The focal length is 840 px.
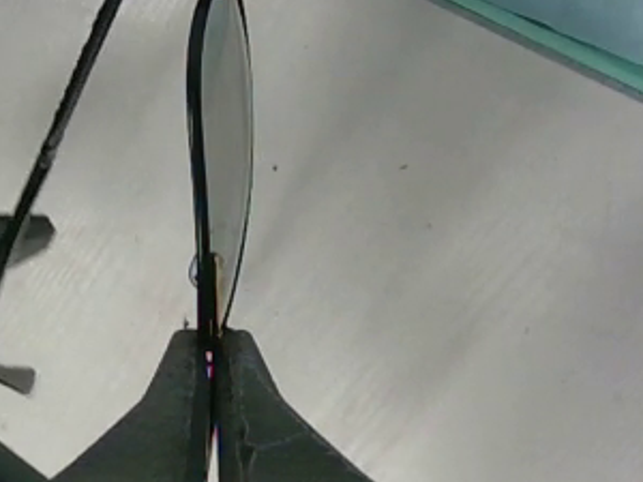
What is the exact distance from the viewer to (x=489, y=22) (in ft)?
0.846

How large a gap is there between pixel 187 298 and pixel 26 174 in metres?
0.073

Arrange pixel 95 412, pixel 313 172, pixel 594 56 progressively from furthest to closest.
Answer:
pixel 95 412 > pixel 313 172 > pixel 594 56

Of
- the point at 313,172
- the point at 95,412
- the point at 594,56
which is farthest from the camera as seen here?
the point at 95,412

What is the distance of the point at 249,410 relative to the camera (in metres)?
0.103

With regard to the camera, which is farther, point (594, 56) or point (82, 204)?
point (82, 204)

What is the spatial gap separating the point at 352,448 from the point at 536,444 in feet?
0.200

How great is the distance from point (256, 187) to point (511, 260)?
0.086 m

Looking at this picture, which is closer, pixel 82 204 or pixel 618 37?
pixel 618 37

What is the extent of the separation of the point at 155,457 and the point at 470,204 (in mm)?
202

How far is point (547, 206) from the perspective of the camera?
27.3 cm

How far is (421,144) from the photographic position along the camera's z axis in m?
0.274

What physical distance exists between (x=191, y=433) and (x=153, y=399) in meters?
0.014

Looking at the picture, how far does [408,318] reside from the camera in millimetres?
283

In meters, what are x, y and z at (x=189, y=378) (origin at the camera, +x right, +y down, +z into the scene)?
(-0.018, 0.019, 0.115)

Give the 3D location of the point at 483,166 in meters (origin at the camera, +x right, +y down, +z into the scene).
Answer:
(0.051, -0.024, 0.273)

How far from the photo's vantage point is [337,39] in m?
0.271

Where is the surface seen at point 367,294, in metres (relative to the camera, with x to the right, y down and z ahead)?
(0.015, 0.018, 0.283)

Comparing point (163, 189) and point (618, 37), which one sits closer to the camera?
point (618, 37)

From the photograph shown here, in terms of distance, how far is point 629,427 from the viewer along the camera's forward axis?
0.281 meters

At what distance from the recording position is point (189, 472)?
0.274ft

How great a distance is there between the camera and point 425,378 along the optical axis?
0.286 m

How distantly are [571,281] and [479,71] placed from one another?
0.073 meters
